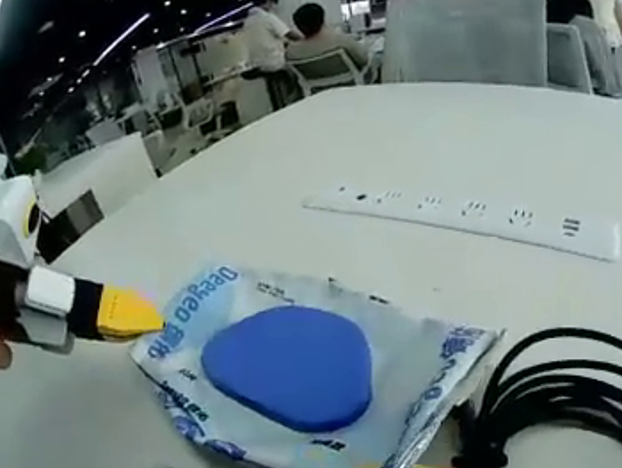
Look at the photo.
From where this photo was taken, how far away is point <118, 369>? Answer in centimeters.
27.3 centimeters.
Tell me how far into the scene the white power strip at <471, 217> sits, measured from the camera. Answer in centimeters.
30.4 centimeters.
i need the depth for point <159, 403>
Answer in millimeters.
230 millimeters.
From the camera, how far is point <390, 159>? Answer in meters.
0.461 meters.
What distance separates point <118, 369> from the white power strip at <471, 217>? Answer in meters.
0.328 meters.
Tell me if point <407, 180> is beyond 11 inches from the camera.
Yes.
